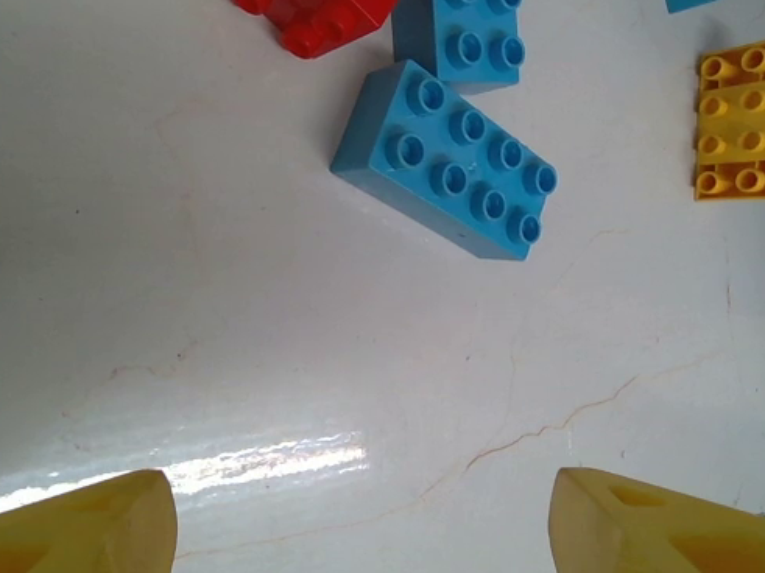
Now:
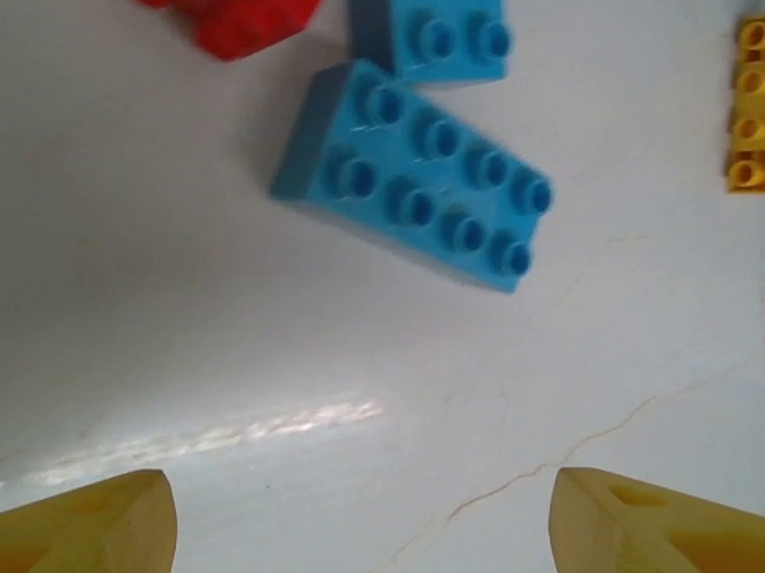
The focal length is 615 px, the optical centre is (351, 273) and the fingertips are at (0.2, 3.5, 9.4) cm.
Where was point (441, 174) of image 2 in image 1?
[471, 154]
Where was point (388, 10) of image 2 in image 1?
[433, 24]
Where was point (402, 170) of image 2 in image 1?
[442, 148]
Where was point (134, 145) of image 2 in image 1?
[232, 122]
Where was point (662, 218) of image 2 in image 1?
[642, 217]
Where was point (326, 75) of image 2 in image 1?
[377, 74]
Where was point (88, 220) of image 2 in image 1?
[191, 181]
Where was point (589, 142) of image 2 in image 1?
[582, 146]
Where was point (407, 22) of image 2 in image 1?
[445, 34]
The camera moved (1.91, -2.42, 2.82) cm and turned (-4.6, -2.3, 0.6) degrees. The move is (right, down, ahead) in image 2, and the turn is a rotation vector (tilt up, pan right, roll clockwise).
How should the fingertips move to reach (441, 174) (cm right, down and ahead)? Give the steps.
In image 1: (471, 154)
Lens distortion: small
Corrected for the turn = (471, 154) rotated by (4.6, 2.3, -0.6) degrees = (498, 99)
Shift in y = 99 - 174 = -75 px
Pixels from centre = 99 - 273 = -174 px
Depth = (focal length * move down - pixels from centre * move ahead) / shift = (615 * (-2.42) - (-174) * 2.82) / (-75) = (-1488.3 - (-490.68)) / (-75) = -997.62 / (-75) = 13.3 cm
Right of the camera = (x - centre x) * depth / focal length = (441 - 351) * 13.3 / 615 = 1.9 cm
Down from the camera = (y - centre y) * depth / focal length = (174 - 273) * 13.3 / 615 = -2.1 cm
Offset = (right, down, depth) - fingertips = (1.9, -2.1, 13.3) - (0.2, 3.5, 9.4) = (1.7, -5.6, 3.9) cm
Is that point where the fingertips would close? no
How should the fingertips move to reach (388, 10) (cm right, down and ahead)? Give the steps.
In image 1: (433, 24)
Lens distortion: small
Corrected for the turn = (433, 24) rotated by (4.6, 2.3, -0.6) degrees = (459, -38)
Shift in x = 459 - 388 = 71 px
Pixels from centre = 459 - 351 = 108 px
Depth = (focal length * move right - pixels from centre * move ahead) / shift = (615 * 1.91 - 108 * 2.82) / 71 = (1174.65 - 304.56) / 71 = 870.09 / 71 = 12.3 cm
Right of the camera = (x - centre x) * depth / focal length = (388 - 351) * 12.3 / 615 = 0.7 cm
Down from the camera = (y - centre y) * depth / focal length = (10 - 273) * 12.3 / 615 = -5.3 cm
Offset = (right, down, depth) - fingertips = (0.7, -5.3, 12.3) - (0.2, 3.5, 9.4) = (0.5, -8.8, 2.9) cm
Is that point where the fingertips would close? no
